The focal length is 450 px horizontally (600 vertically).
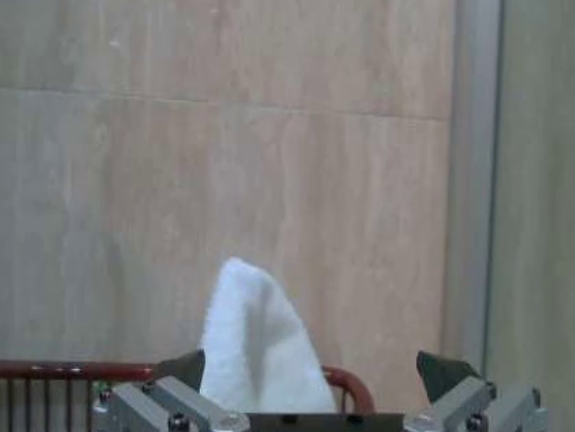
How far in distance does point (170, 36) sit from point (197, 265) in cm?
17.8

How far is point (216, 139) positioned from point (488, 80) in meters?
0.28

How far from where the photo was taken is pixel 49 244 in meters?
0.45

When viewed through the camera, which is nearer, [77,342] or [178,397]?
[178,397]

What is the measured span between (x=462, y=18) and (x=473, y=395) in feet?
1.34

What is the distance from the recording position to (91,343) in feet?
1.50

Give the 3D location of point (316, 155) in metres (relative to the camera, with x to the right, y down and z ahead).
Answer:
(0.032, -0.048, 0.476)

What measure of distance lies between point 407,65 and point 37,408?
0.46 metres

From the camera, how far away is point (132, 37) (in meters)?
0.46

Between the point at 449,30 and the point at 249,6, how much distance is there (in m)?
0.22

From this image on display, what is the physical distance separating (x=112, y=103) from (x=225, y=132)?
115 mm

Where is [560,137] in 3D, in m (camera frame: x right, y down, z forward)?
(0.299, -0.064, 0.486)

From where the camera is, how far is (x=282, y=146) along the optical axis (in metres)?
0.47

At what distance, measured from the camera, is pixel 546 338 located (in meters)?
0.47

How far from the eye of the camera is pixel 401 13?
18.97 inches

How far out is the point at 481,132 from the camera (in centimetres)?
44.9

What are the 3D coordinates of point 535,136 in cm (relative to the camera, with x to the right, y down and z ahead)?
(26.8, -6.4, 47.9)

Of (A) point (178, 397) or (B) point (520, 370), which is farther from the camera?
(B) point (520, 370)

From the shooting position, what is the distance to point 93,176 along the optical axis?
1.491 feet

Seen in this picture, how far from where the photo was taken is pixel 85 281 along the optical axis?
456 millimetres
